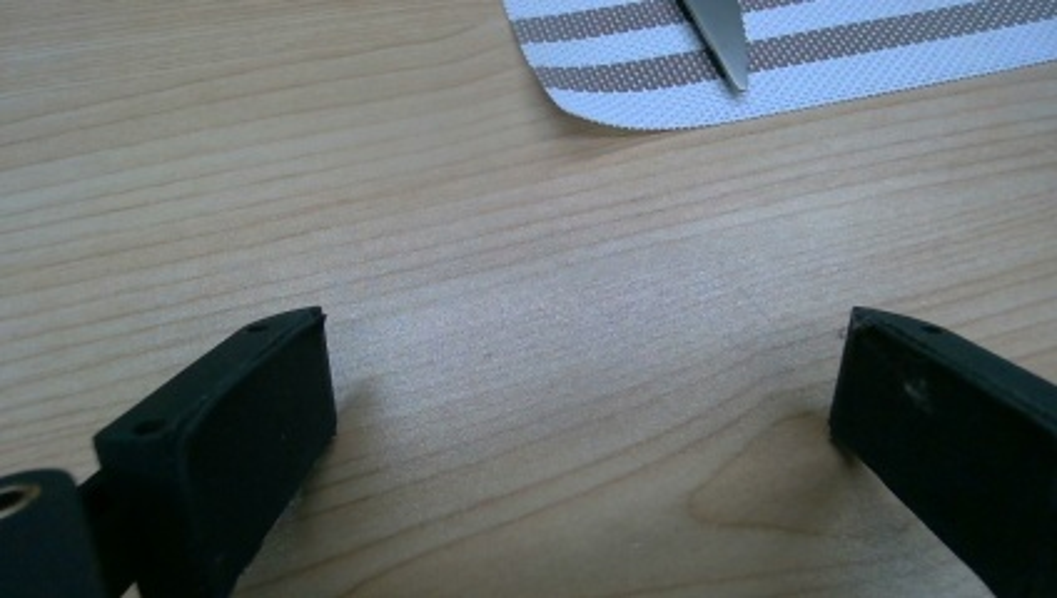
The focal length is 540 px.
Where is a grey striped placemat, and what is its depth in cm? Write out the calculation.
Pixel: (614, 53)
Opposite edges: (532, 64), (1023, 64)
Size in the image = 1023 - 532 = 491 px
Real size: about 12.8 cm
Depth = focal length * real size / size in the image = 540 * 12.8 / 491 = 14.1 cm
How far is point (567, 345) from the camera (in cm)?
10.6
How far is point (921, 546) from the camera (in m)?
0.090
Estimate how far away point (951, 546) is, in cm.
6.8
